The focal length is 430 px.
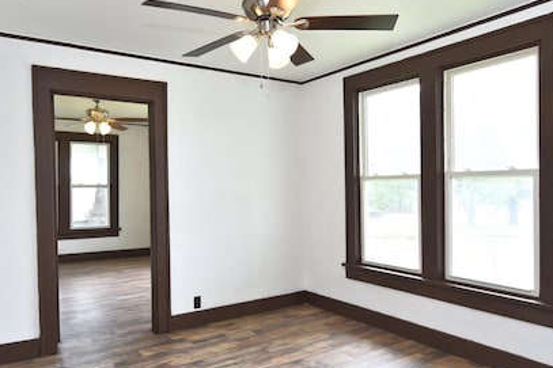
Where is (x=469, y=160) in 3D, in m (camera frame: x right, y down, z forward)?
(1.55, -0.19, 3.57)

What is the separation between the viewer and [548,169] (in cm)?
300

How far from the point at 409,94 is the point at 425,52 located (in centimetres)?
42

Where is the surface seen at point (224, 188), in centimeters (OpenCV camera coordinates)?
(-55, 4, 458)

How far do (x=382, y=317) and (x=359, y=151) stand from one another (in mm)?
1652

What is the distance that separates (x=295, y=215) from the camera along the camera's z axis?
515cm

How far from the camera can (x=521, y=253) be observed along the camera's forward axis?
3.24 meters

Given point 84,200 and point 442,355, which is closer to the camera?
point 442,355

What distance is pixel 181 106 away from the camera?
169 inches

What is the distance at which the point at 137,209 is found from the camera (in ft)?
28.4

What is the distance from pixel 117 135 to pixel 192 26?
579cm

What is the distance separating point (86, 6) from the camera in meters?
2.90

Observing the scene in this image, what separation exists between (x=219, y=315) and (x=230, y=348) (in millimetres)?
769

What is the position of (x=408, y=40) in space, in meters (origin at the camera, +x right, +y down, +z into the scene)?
(1.13, -1.24, 3.80)

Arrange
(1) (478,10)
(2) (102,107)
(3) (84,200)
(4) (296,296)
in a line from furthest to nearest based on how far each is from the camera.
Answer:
(3) (84,200) > (2) (102,107) > (4) (296,296) > (1) (478,10)

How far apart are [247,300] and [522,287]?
261 cm

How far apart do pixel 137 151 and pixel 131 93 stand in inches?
193

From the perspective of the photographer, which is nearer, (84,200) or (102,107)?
(102,107)

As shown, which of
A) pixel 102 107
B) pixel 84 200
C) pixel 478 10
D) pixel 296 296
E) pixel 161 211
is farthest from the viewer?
pixel 84 200

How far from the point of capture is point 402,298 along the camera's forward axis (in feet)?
13.1

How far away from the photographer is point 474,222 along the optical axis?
11.6 ft

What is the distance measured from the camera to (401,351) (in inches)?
143
